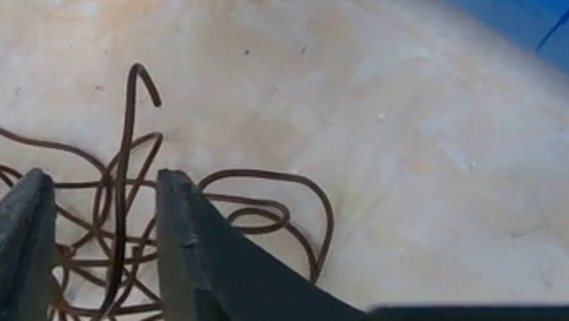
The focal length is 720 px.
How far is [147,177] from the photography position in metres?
0.221

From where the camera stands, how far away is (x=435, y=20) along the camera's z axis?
0.218m

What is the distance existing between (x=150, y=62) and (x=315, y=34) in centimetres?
5.2

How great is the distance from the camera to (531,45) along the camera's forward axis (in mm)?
186

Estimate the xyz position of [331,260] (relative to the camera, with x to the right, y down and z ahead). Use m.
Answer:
(0.012, 0.027, 0.213)

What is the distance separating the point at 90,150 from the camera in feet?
0.732

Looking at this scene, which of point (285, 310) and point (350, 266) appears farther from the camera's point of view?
point (350, 266)

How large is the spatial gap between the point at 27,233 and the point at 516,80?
0.503 ft

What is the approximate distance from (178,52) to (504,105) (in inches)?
3.71

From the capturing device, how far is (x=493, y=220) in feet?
0.690

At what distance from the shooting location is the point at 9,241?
3.80 inches

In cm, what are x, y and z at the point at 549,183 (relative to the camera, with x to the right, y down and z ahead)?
(6.8, 0.5, 21.0)

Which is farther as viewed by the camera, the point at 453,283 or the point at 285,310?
the point at 453,283

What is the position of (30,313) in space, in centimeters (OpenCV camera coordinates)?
(-3.7, 2.2, 10.2)

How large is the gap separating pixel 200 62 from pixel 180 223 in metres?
0.120

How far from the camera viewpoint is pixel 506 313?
1.51 inches

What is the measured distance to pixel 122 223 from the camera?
21.8cm

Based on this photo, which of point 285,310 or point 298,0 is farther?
point 298,0

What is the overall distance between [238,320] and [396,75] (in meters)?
0.152

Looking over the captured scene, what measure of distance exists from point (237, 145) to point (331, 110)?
2.9cm

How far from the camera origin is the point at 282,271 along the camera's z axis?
0.095m
